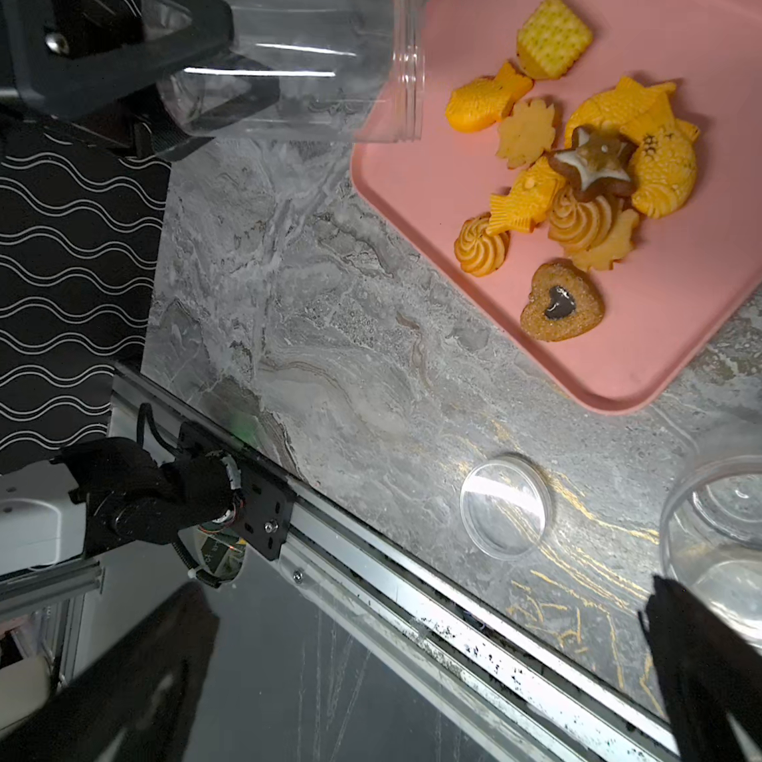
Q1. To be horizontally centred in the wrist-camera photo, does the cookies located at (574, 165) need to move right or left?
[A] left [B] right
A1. A

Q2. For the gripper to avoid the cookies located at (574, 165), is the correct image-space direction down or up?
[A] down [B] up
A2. A

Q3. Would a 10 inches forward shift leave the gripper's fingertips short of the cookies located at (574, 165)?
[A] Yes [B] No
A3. B

